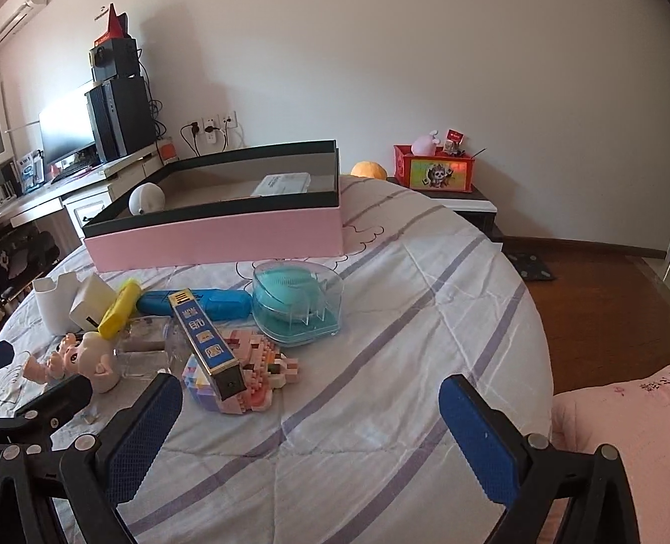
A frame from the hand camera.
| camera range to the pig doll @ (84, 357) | 13.6 cm. |
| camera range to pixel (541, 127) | 124.7 cm. |
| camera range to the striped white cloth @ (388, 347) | 18.0 cm. |
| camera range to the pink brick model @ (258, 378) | 14.9 cm. |
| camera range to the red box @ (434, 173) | 123.0 cm. |
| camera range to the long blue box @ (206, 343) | 13.7 cm. |
